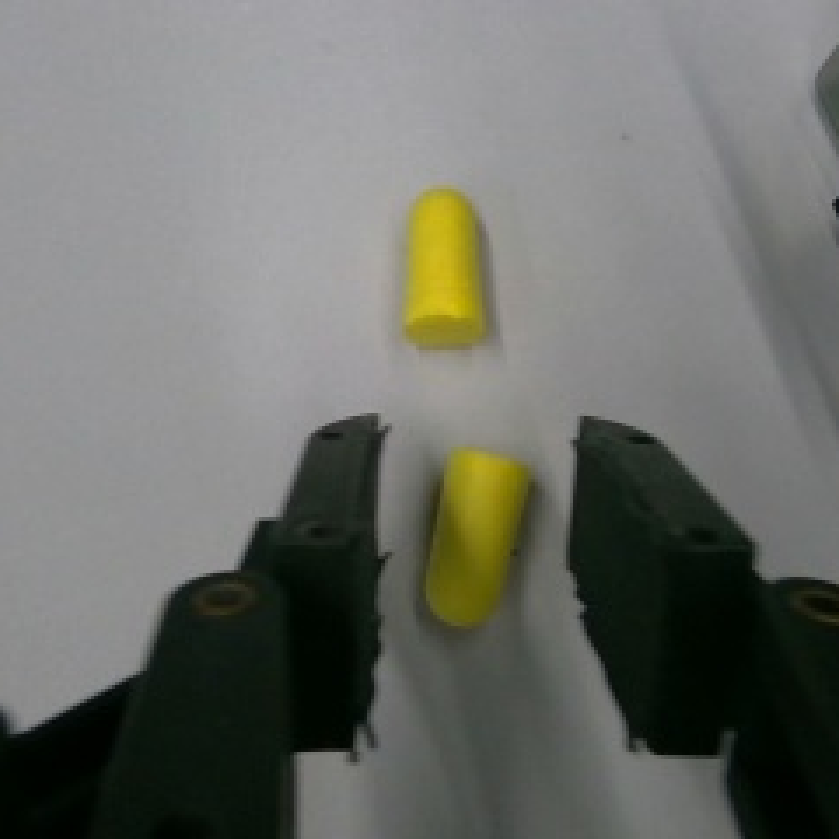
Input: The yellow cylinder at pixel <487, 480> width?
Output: About 1.1 cm, judging by the image.
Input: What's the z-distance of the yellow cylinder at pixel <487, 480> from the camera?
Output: Around 10.7 cm.
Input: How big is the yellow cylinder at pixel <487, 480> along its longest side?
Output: around 2.5 cm
